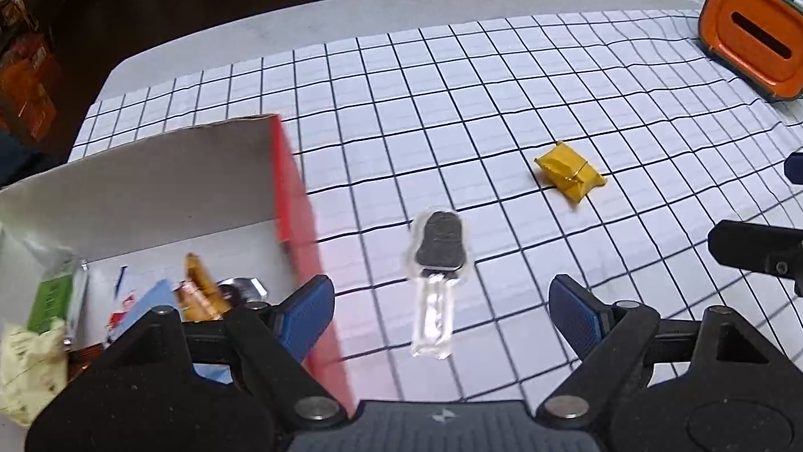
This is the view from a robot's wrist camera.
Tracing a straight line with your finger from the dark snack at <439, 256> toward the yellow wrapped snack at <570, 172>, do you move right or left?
Right
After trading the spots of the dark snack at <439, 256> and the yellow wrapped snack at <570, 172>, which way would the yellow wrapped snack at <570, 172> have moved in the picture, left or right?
Left
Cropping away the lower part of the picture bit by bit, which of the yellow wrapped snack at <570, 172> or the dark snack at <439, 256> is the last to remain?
The yellow wrapped snack
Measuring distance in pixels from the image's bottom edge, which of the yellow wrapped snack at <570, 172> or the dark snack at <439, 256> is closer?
The dark snack
